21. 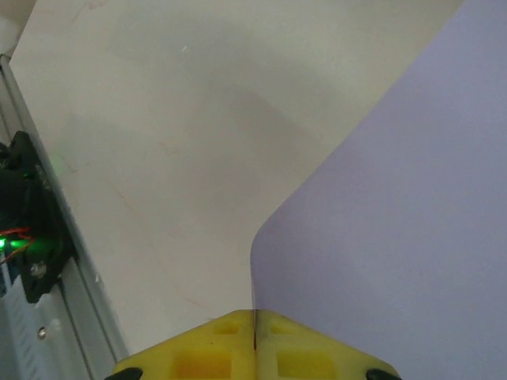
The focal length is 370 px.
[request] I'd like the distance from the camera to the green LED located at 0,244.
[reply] 33.0 centimetres
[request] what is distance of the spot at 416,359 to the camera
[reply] 12.7 centimetres
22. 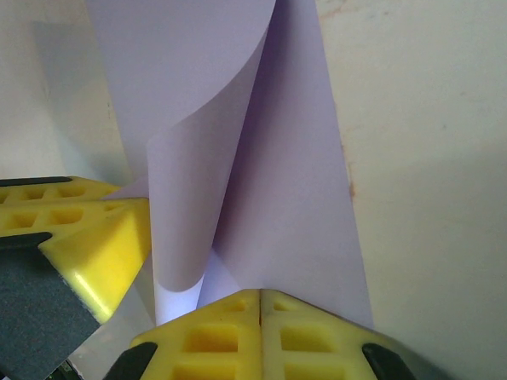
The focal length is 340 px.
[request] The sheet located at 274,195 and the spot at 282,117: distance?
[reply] 1.9 centimetres
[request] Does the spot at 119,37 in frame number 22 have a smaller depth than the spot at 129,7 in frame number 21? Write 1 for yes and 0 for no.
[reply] 1
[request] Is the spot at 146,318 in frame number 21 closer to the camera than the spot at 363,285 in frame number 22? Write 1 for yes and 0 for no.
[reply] 0
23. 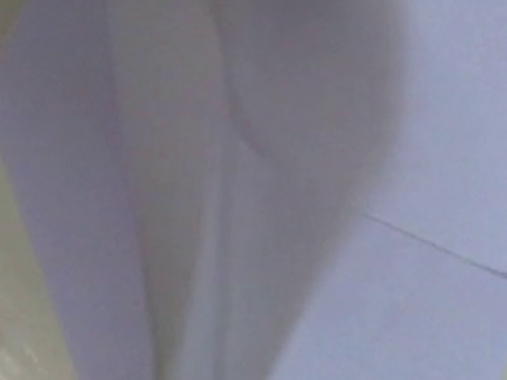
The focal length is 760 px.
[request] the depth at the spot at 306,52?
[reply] 12.3 centimetres
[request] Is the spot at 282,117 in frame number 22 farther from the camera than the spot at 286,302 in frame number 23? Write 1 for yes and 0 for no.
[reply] 0
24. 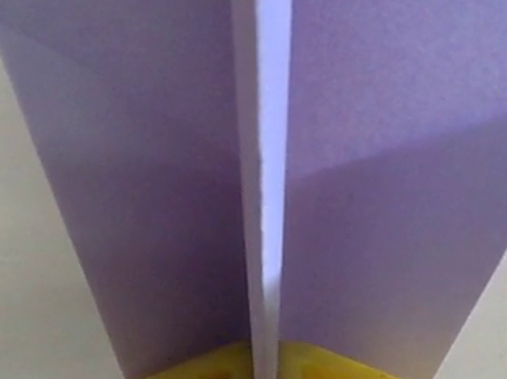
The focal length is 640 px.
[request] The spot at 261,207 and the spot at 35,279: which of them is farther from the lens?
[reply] the spot at 35,279
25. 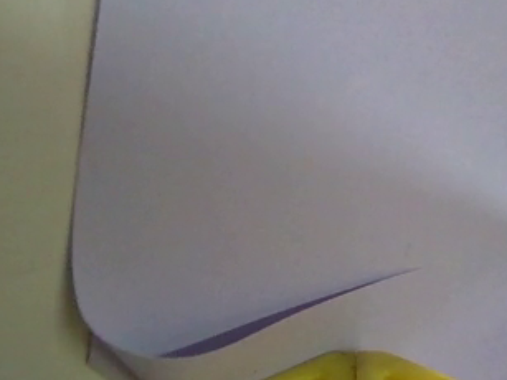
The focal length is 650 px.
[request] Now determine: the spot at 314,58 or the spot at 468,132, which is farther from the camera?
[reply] the spot at 468,132
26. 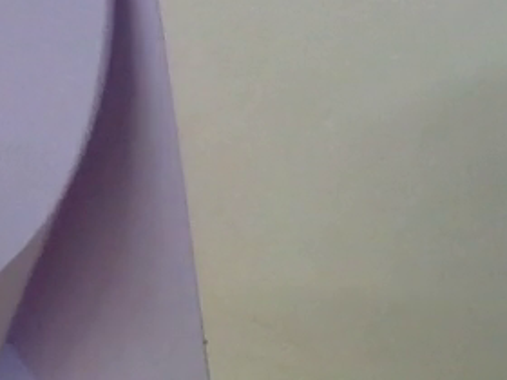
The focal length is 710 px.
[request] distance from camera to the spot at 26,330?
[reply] 9.6 centimetres
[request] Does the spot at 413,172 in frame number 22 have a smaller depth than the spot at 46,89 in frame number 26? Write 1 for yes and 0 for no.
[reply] 1
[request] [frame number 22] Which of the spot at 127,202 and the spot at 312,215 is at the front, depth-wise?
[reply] the spot at 312,215
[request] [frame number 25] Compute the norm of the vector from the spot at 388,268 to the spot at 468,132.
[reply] 2.3 centimetres
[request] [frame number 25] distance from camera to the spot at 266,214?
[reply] 7.4 centimetres
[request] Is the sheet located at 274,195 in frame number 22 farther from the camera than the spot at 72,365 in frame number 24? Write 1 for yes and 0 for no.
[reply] 0
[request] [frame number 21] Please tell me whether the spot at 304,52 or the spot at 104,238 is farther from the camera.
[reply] the spot at 104,238
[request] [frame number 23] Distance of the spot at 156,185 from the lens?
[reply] 12.3 centimetres
